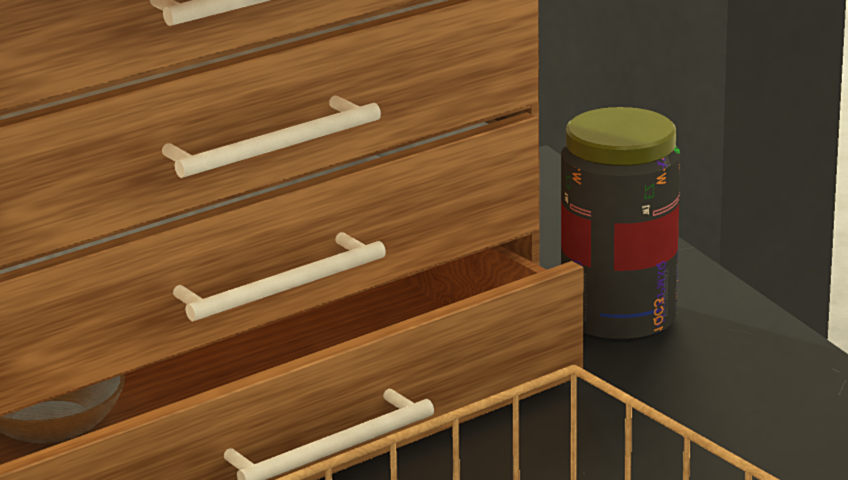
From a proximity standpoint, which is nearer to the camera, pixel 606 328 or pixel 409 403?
pixel 409 403

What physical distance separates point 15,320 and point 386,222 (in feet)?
0.878

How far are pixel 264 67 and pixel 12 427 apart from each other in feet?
0.969

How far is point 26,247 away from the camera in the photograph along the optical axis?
1329 mm

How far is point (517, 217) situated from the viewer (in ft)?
5.118

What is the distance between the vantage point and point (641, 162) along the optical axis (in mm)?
1583

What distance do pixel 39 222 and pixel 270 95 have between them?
16.7 centimetres

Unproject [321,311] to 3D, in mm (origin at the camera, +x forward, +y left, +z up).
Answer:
(1677, 75, -52)

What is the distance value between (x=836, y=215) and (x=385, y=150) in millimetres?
2425

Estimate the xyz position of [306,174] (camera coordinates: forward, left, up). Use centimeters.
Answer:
(145.2, 7.4, 4.1)

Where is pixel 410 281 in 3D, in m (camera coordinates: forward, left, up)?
(1.710, 0.010, -0.031)

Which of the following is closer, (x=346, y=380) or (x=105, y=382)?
(x=346, y=380)

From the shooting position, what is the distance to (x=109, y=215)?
1.357m

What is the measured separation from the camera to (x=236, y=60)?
1.383 m

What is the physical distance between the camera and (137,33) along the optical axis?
4.355 ft

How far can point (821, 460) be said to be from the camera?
1485 mm

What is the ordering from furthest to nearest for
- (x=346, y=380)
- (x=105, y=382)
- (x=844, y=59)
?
(x=844, y=59) → (x=105, y=382) → (x=346, y=380)

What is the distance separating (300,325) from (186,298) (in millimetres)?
272

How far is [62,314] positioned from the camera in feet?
4.461

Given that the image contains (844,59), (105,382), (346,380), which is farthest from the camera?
(844,59)

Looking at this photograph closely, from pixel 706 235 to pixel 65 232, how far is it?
5.552 feet

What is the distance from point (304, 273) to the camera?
1.417 metres
